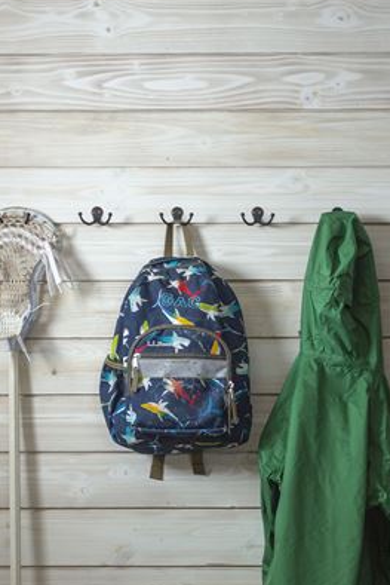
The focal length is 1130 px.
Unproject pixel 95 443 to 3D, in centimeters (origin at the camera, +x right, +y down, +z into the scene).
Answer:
(-23, 35, 261)

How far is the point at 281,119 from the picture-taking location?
2.72m

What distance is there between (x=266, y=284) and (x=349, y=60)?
56cm

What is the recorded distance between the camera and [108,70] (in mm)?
2721

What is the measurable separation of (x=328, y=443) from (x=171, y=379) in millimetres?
370

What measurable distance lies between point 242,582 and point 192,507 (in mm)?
212

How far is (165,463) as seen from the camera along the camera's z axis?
261 cm

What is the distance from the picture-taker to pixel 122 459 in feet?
8.56

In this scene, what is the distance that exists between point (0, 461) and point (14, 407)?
0.46 feet

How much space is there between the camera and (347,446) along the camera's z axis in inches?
96.0

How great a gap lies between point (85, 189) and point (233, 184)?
1.14 feet

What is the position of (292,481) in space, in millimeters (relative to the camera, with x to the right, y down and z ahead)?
(211, 405, 2404)

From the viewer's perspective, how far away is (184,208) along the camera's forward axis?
2.68 meters

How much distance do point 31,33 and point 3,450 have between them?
98 centimetres

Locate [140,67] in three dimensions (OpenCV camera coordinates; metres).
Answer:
(-0.13, -0.52, 2.72)

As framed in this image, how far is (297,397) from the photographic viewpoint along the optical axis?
8.09 feet

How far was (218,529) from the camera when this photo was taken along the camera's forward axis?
2590 millimetres

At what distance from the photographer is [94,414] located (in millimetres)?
2616
